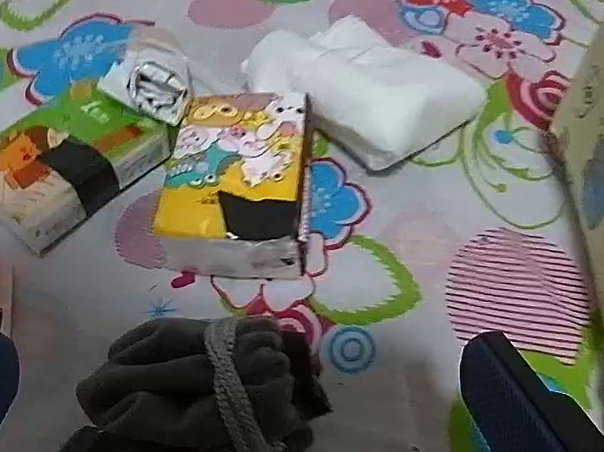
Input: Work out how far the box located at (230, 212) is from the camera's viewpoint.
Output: The camera is 173mm from the box located at (230, 212).
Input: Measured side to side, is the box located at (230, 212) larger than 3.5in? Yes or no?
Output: no
